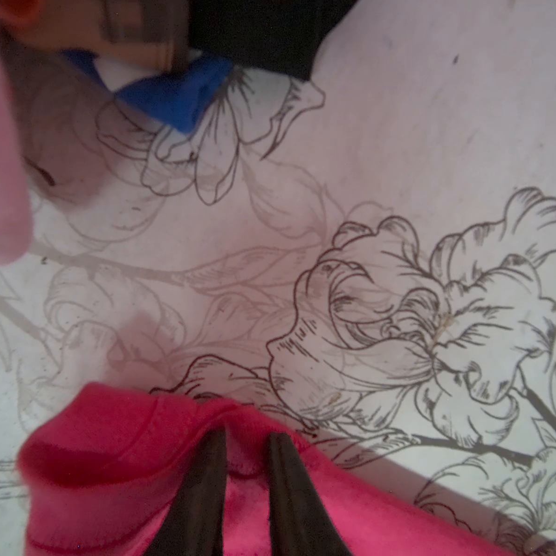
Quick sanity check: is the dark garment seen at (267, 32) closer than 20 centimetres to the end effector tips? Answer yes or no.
Yes.
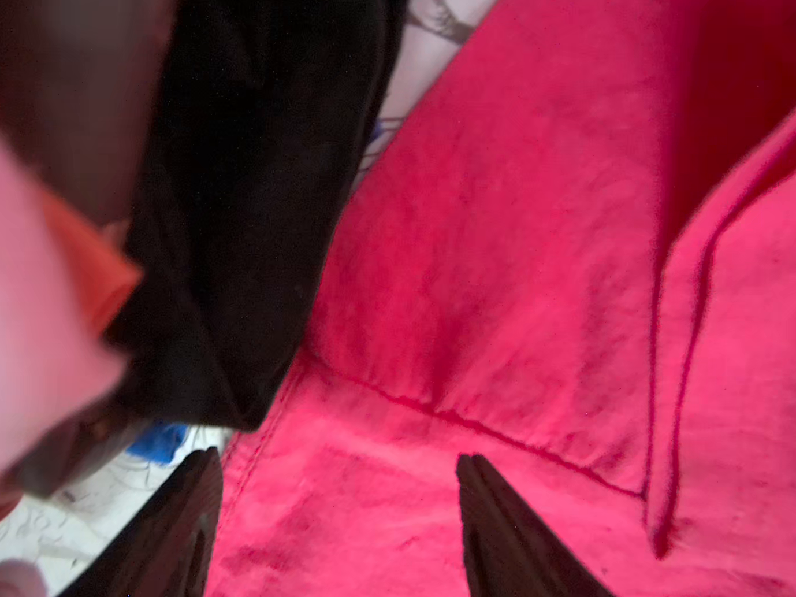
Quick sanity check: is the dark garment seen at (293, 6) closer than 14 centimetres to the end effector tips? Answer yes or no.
Yes.
